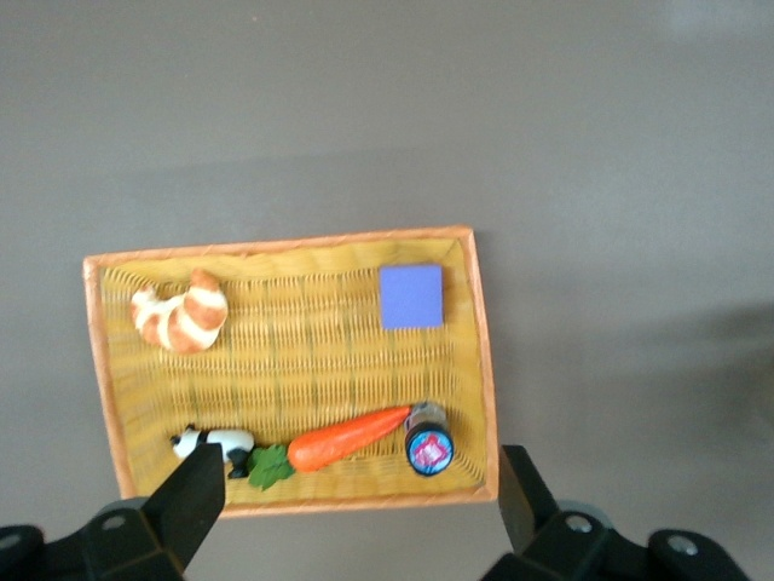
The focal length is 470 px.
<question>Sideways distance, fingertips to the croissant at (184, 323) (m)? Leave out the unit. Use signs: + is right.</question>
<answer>-0.202</answer>
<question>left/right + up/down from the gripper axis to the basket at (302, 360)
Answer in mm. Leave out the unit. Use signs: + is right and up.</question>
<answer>(-90, -42)</answer>
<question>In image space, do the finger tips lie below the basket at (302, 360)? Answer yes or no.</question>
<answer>yes</answer>
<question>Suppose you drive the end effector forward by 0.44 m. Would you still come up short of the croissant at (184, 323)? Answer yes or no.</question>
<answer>no</answer>
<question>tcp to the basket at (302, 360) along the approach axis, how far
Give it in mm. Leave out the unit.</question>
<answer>363</answer>
